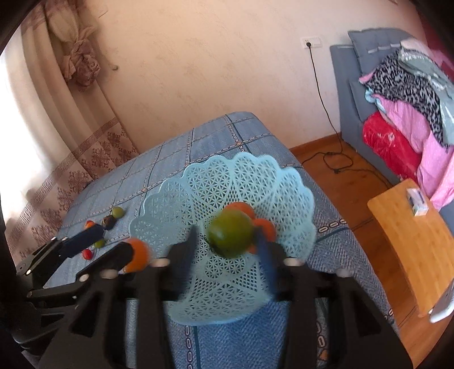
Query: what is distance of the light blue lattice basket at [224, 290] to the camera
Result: about 15.0 centimeters
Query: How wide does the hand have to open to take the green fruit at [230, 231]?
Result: about 3.0 centimeters
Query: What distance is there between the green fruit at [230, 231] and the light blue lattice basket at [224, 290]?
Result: about 8.8 centimeters
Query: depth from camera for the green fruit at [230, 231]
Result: about 10.3 centimeters
